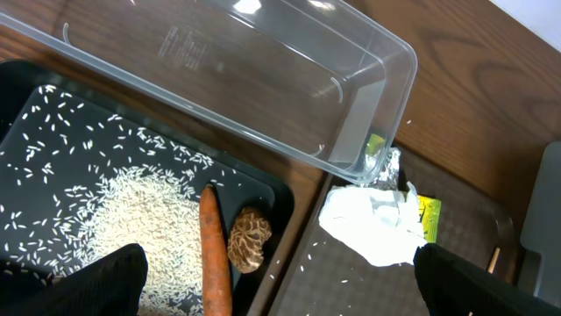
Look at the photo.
In the gripper's forward direction, the gap from the tips to the white napkin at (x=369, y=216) measures eighteen centimetres.
To grasp the white napkin, the jaws have to slide right.
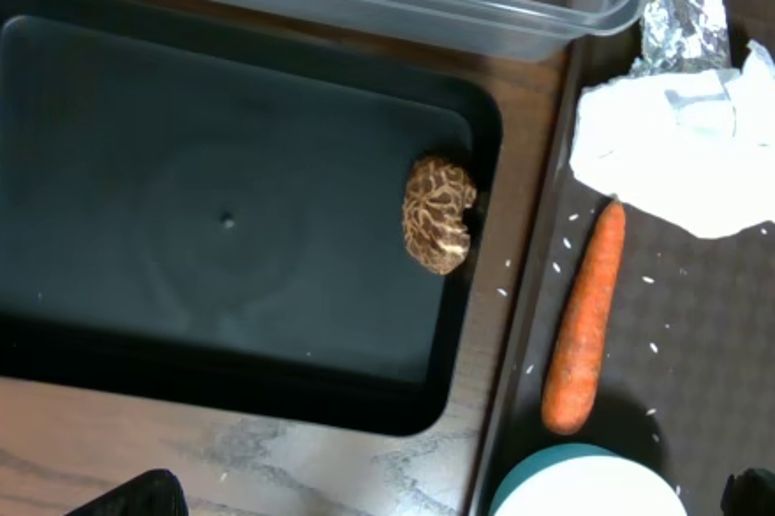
In the gripper's forward direction, the gap from the tips to the carrot measures twenty centimetres.
To grasp the carrot, the jaws have to slide right.
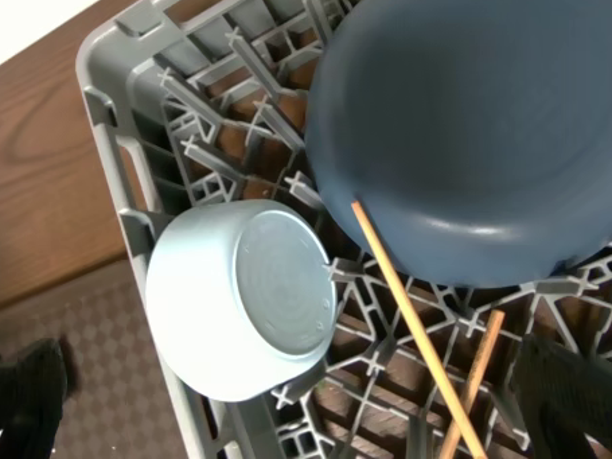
In the gripper's forward direction, the gap from the tips to the grey rack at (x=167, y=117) measures thirty centimetres.
To grasp the grey rack, the jaws have to slide left.
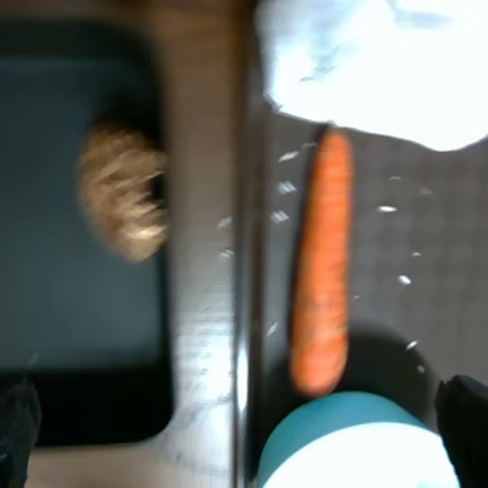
In the gripper's forward direction, the gap from the tips to the carrot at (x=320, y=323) measures eleven centimetres.
To grasp the carrot, the jaws have to slide right.
